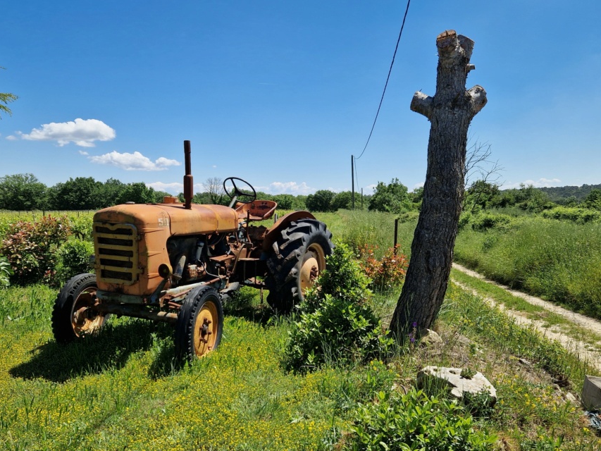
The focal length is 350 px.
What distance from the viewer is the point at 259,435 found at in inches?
87.7

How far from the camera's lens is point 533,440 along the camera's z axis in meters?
2.38

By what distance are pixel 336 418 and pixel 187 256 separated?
8.15 ft

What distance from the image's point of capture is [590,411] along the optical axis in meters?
2.89

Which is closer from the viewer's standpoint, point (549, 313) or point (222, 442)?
point (222, 442)

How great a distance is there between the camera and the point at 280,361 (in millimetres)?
3443

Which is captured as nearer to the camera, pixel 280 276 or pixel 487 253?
pixel 280 276

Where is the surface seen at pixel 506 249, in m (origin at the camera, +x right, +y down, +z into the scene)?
(6.14, 0.71, 10.38)

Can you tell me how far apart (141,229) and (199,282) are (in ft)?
3.36

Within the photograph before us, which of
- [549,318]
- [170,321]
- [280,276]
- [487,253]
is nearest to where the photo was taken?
[170,321]

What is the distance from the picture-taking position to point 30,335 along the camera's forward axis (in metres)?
4.14

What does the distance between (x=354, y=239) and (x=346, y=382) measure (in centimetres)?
789

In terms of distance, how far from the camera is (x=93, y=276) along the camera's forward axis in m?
3.92

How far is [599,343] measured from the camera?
521 cm

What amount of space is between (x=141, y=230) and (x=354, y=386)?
2.36 metres

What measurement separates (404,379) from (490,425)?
69 cm

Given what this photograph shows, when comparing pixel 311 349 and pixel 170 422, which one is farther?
pixel 311 349

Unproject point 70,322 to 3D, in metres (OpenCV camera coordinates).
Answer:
(-2.48, 1.04, 3.69)

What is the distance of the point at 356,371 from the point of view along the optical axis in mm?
3082

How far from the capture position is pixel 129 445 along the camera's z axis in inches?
86.0

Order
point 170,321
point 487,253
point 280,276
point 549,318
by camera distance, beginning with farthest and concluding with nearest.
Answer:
point 487,253 → point 549,318 → point 280,276 → point 170,321

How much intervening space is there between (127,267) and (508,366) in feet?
12.7

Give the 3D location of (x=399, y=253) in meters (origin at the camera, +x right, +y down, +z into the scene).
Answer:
(2.22, 0.63, 7.75)
